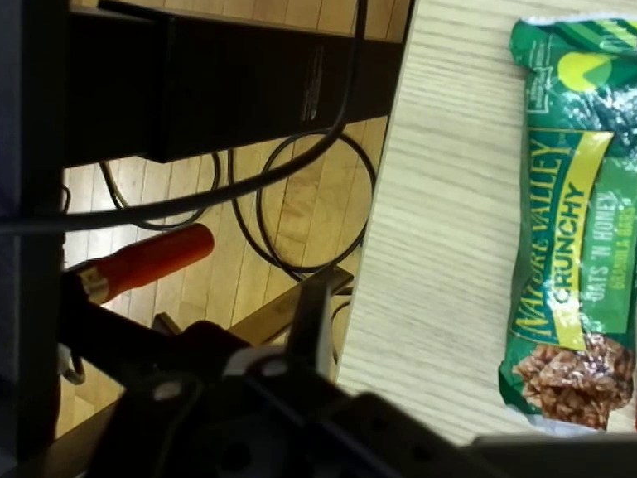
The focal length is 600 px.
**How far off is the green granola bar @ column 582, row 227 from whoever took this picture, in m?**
about 0.169 m

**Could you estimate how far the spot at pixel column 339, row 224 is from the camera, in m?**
about 1.060 m

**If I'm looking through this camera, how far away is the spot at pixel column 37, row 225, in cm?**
about 17.2 cm

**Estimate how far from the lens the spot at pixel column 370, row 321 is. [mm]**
about 236 mm

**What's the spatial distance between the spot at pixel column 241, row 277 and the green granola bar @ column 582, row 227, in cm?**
about 104.5 cm

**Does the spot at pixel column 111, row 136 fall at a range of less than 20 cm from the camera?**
no

